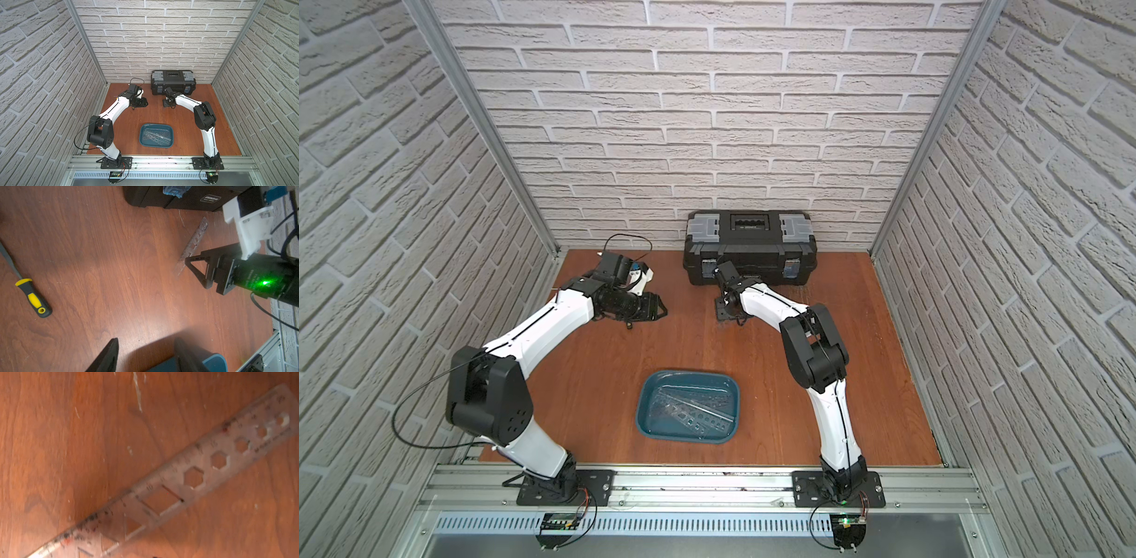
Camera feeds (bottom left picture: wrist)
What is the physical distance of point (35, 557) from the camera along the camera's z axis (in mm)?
110

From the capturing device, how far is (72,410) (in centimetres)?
11.6

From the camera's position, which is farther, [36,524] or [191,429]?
[191,429]

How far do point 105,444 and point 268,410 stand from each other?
11.0cm

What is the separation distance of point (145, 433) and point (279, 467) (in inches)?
3.60

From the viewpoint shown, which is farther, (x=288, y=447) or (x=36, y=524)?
(x=288, y=447)

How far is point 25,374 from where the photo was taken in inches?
4.24

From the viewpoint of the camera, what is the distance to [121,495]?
0.124 meters

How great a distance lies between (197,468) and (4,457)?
0.131 metres

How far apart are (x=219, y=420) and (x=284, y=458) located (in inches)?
1.95

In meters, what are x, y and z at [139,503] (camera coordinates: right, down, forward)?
(-0.008, 0.024, 0.127)

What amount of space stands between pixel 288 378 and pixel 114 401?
116 mm

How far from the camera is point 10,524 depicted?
0.106 meters

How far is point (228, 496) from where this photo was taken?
0.142 meters

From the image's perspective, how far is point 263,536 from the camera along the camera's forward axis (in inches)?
5.84

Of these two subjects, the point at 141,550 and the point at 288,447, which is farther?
the point at 288,447

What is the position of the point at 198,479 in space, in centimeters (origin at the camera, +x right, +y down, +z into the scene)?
(3.0, 0.9, 13.7)

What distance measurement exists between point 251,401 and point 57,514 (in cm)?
14.8

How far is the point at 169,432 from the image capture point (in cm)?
13.2

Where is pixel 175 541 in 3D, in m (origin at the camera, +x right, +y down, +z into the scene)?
(0.016, 0.048, 0.134)

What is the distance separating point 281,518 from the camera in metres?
0.151
